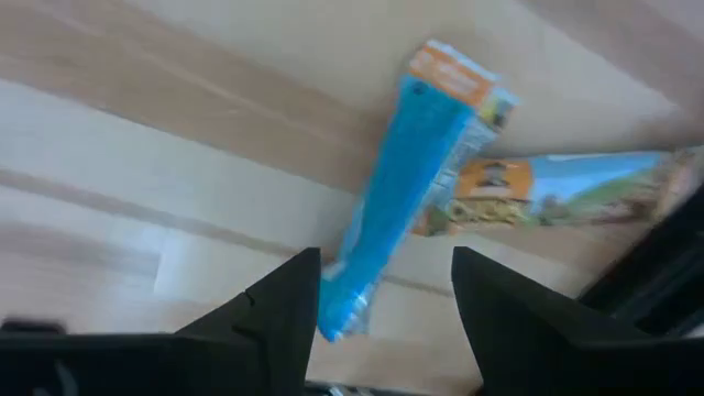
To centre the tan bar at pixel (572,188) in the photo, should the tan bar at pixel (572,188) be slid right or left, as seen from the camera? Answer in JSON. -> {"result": "left"}
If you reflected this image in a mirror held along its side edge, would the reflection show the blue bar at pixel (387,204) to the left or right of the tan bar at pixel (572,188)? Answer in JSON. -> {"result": "right"}
